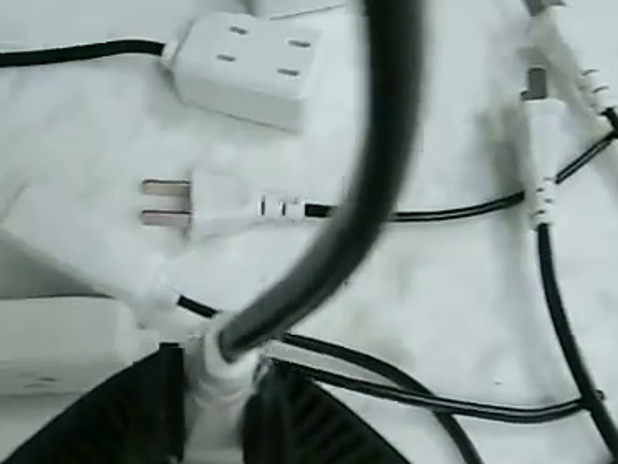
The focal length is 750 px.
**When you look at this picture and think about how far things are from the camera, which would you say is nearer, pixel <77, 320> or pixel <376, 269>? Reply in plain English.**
Pixel <77, 320> is closest.

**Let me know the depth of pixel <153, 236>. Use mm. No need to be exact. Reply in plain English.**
The camera is 245 mm from pixel <153, 236>.

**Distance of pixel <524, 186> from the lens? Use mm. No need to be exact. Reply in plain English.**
About 254 mm from the camera.

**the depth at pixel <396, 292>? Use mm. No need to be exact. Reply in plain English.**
Approximately 237 mm.

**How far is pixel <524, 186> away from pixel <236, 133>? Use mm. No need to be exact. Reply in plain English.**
It's about 99 mm.

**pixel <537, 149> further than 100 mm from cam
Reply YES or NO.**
YES

